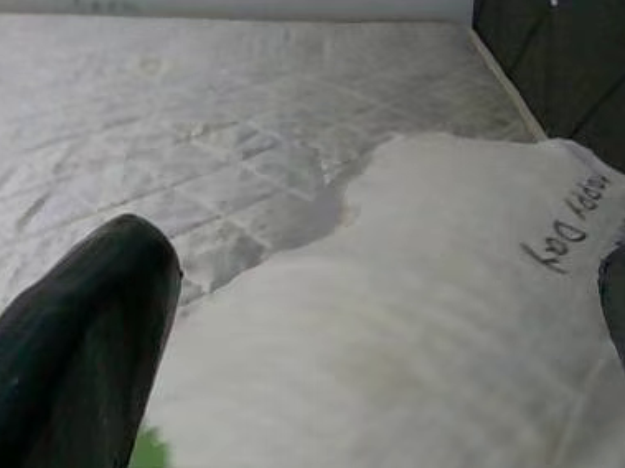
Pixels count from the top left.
Input: How far is the point at 498,462 from me, looking through this camera, in centimeters? Roughly is fine. Return JSON.
Output: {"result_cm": 30}
Input: I'm trying to figure out if the point at 284,96 or the point at 551,308 is closer to the camera. Which? Return JSON.
Output: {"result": "point at 551,308"}
Input: For this image, determine the depth of the point at 88,272. [centimeters] Roughly is fine. Return JSON.
Output: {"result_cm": 8}
Input: Say whether the point at 51,170 sits closer to the lens than the point at 469,399 does. Return JSON.
Output: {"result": false}
Input: I want to know how far the point at 223,381 is from the camera. [centimeters] Roughly is fine. Return JSON.
Output: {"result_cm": 35}
Input: Compute the norm of the vector from the point at 88,272 to the point at 223,381. [centimeters] Roughly is fine. Return JSON.
Output: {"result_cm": 28}
